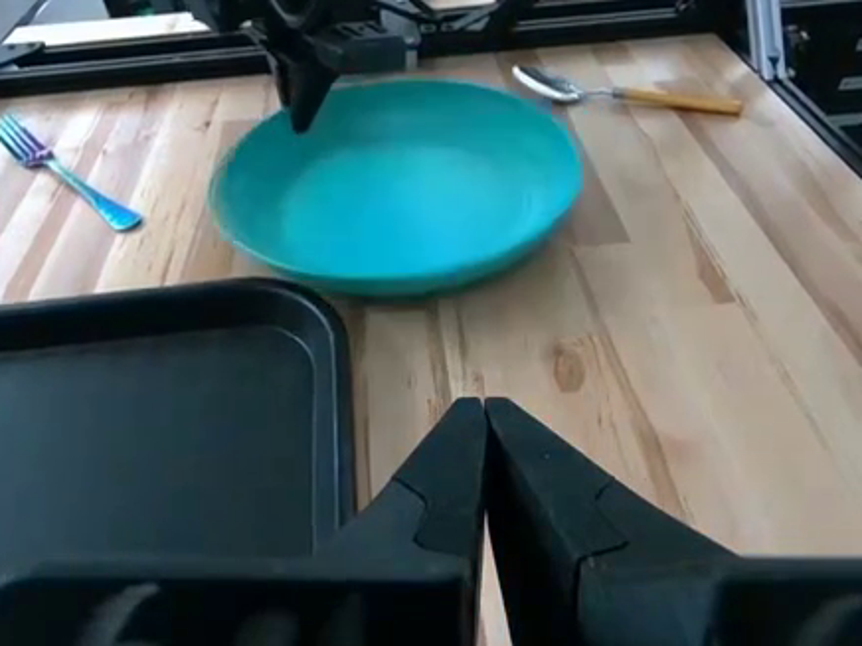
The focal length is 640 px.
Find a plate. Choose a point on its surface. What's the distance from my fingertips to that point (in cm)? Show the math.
Where the fingertips would meet: at (488, 429), depth ≈ 11.0 cm
Plate: at (388, 204), depth ≈ 46.5 cm
Forward = object depth − fingertip depth = 46.5 − 11.0 = 35.5 cm
Right of the fingertips ≈ -4.0 cm
Down from the fingertips ≈ -10.1 cm
Straight-line distance = √(forward² + right² + down²) = √(35.5² + (-4.0)² + (-10.1)²) = 37.1 cm
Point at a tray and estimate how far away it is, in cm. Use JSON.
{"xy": [111, 423], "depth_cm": 34.2}
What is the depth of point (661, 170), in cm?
48.6
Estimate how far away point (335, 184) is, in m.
0.48
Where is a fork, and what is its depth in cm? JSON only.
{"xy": [32, 153], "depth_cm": 54.4}
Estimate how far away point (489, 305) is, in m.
0.39
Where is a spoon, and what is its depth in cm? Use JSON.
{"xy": [540, 83], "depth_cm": 56.7}
